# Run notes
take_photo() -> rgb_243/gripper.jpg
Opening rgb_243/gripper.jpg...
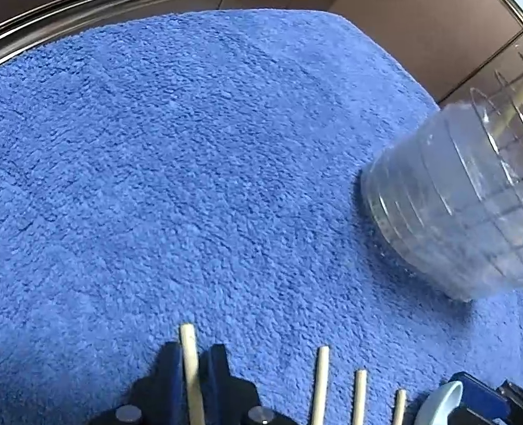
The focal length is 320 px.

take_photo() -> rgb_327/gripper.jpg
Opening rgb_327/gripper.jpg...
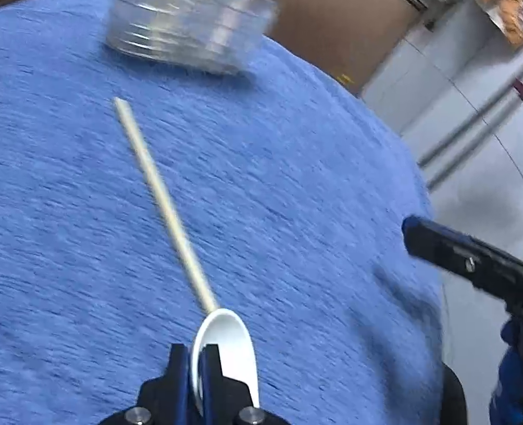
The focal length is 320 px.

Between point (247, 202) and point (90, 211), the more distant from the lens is point (247, 202).
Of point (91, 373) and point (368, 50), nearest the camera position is point (91, 373).
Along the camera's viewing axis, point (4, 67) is 0.17 meters out.
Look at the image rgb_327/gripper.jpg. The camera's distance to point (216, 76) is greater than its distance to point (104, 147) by 0.12 meters.
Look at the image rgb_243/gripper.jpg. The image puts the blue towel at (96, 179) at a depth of 0.13 meters.
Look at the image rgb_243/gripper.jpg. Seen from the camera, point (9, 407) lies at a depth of 0.07 meters.
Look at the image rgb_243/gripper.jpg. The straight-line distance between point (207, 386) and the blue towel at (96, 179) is 0.10 meters.
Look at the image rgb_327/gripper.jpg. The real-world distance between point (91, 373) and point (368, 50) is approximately 1.23 meters.
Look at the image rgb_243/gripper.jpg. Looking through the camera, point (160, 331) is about 0.11 meters away.
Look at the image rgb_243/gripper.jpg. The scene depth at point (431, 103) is 0.35 meters.
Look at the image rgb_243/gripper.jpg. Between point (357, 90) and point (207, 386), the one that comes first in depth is point (207, 386).
